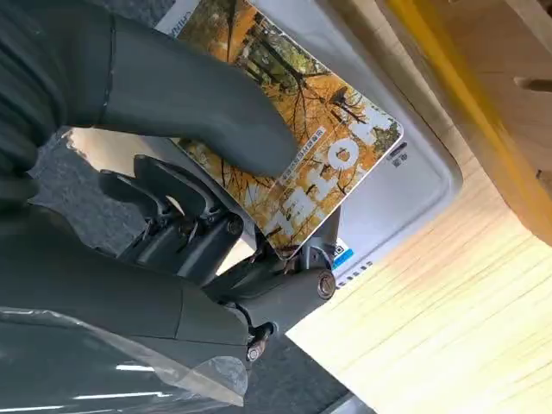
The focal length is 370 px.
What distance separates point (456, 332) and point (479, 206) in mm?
70

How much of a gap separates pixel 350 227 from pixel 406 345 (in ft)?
0.283

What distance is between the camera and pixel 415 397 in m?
0.204

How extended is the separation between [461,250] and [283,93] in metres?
0.112

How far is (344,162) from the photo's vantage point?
0.388ft

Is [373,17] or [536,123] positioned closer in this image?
[536,123]

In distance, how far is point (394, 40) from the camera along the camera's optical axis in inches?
5.51

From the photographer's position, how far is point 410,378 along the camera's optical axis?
19.9 centimetres

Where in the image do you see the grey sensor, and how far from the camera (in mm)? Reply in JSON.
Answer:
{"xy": [407, 185], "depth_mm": 137}

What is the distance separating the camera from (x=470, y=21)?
0.072 meters

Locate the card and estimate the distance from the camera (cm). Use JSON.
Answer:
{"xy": [324, 155], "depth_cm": 12.0}

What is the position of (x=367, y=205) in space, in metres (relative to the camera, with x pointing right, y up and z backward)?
(0.036, 0.001, -0.144)

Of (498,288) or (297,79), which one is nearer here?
(297,79)

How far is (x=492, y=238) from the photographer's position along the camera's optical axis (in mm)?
166

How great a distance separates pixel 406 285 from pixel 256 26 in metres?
0.132

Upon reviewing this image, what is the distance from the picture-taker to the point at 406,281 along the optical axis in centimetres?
17.7

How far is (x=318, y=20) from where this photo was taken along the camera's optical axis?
4.81 inches

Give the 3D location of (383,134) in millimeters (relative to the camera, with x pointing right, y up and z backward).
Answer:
(33, 22, -114)

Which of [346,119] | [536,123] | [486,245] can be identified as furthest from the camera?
[486,245]
